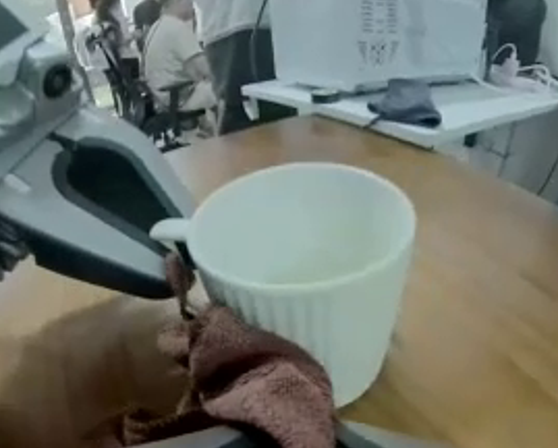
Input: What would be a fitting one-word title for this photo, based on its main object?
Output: Mug
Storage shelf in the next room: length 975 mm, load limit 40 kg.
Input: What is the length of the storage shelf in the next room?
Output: The storage shelf is 975 mm long.
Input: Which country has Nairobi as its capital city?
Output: Nairobi is the capital of Kenya.
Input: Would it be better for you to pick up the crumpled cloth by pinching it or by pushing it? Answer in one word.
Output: Pinching
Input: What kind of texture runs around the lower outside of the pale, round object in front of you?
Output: It has vertical ridges running around its lower side.
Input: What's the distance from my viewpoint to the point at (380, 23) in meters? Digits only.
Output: 0.538
